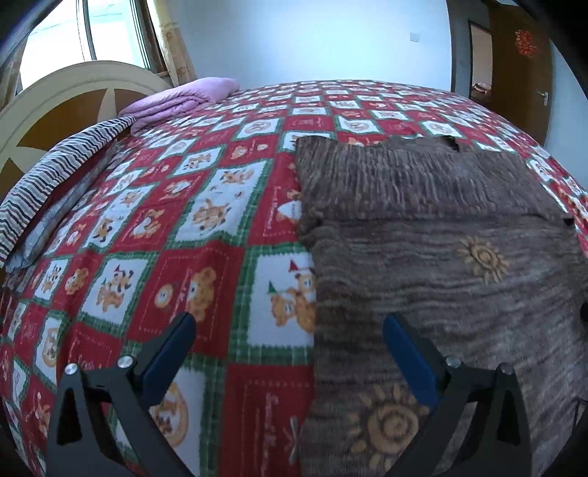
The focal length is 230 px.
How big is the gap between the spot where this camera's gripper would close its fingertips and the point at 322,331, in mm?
26

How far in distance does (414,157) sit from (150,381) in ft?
1.110

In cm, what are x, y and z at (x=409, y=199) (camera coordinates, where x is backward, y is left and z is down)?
(-18.9, -11.7, -4.8)

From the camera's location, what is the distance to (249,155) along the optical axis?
317 millimetres

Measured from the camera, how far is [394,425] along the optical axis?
0.259 feet

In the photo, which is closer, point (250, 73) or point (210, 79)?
point (210, 79)

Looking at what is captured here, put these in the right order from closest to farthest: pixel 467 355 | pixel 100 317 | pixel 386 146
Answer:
pixel 467 355, pixel 100 317, pixel 386 146

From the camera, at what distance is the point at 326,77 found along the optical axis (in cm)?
153.7

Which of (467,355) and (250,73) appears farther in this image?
(250,73)

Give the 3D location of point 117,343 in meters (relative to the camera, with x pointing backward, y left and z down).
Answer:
(-0.132, 0.138, 0.077)

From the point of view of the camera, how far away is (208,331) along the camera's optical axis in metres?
0.135

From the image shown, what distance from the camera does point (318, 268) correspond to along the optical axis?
148 mm

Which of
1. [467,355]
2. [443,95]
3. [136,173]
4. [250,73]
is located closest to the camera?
[467,355]

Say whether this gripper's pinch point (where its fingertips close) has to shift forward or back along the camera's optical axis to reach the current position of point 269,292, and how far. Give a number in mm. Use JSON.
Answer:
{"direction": "forward", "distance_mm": 21}

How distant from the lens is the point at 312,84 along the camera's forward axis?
33.61 inches

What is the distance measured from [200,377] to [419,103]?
2.637 ft

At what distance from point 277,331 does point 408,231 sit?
13.1 centimetres

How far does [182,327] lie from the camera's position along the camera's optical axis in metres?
0.093

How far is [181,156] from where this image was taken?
1.243 feet

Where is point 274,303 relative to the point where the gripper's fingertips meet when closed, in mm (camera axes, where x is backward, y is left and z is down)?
(-15, 8, 1)

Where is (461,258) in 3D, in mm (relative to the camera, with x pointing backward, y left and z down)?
(-142, -142, 7)

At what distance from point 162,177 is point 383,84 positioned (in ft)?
3.482

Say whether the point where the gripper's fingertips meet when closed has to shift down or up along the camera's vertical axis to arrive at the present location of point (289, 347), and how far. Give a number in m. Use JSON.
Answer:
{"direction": "down", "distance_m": 0.023}

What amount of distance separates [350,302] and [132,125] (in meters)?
1.186

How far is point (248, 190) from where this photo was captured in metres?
0.242

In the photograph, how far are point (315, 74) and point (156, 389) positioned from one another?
7.137 ft
